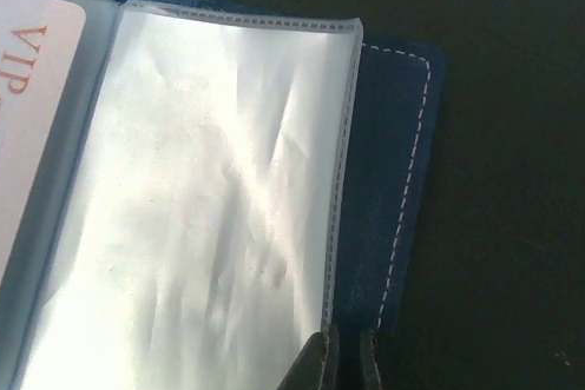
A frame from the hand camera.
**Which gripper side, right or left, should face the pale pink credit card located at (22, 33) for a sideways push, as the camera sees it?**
left

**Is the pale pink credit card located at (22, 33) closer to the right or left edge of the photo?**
left

